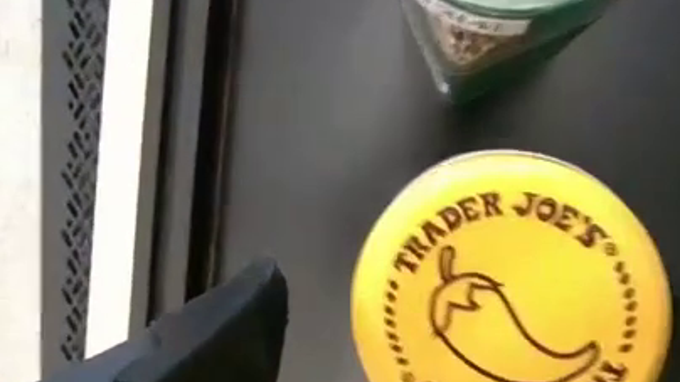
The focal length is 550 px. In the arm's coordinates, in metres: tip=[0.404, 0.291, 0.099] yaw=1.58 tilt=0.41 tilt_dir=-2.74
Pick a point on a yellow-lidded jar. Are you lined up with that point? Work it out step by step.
Yellow-lidded jar: pixel (512, 308)
Where the gripper would land: (452, 285)
Offset right in the picture ≈ 0.011 m
Offset up in the picture ≈ 0.002 m
Picture right, in the arm's axes = (cos(yaw), sin(yaw)) = (cos(1.58), sin(1.58)) = (-0.009, 1.000)
Picture up, in the arm's axes = (-sin(yaw), cos(yaw)) = (-1.000, -0.009)
Move = offset right × picture right + offset up × picture up = 0.011 × (-0.009, 1.000) + 0.002 × (-1.000, -0.009) = (-0.002, 0.011) m
Goal = tip + move = (0.404, 0.291) + (-0.002, 0.011) = (0.402, 0.302) m
Length of the move = √((-0.002)² + 0.011²) = 0.011 m
Lined up (within 0.02 m)? 0.011 < 0.02, so yes
